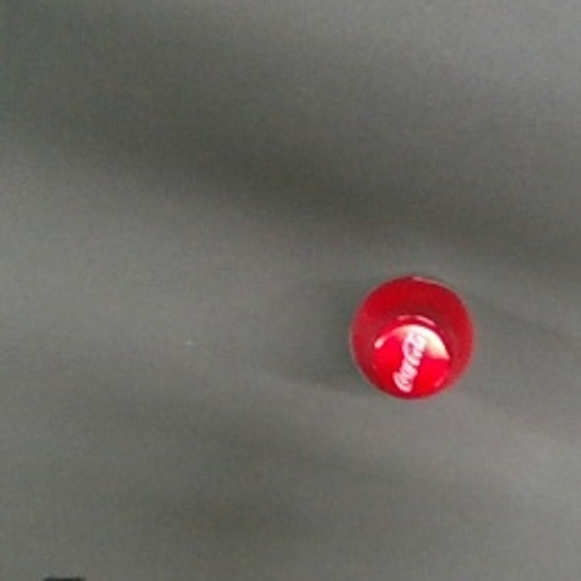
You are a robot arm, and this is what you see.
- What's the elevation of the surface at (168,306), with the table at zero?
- Its height is 0 mm.
